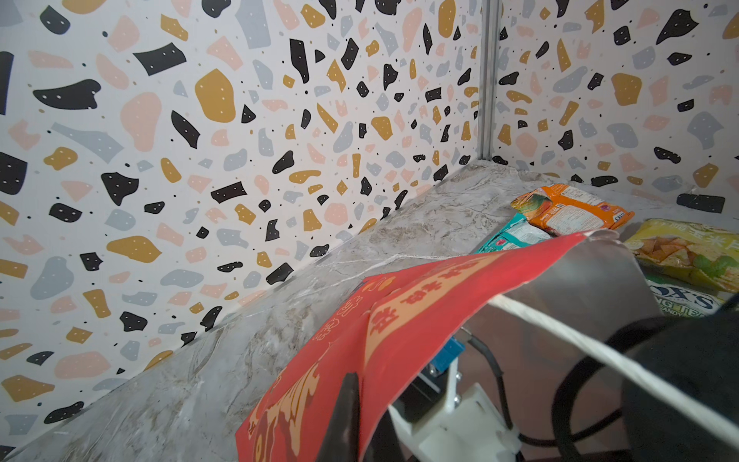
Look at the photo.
Please tell me the depth of point (207, 133) as seen from the camera. Tell me briefly. Answer: The depth is 388 millimetres.
Compute the depth of point (151, 188) in camera coordinates. Tell me briefly. Answer: Point (151, 188) sits about 375 millimetres away.
Say how far point (515, 226) is from point (140, 434). Tell me briefly. Answer: Close to 657 millimetres.
What's the z-distance of point (140, 434) from the camera? Tell me briefly. Answer: It's about 362 millimetres away.
What's the spatial distance between point (398, 414) and point (545, 235)? Tell me briefly. Answer: It comes to 445 millimetres.
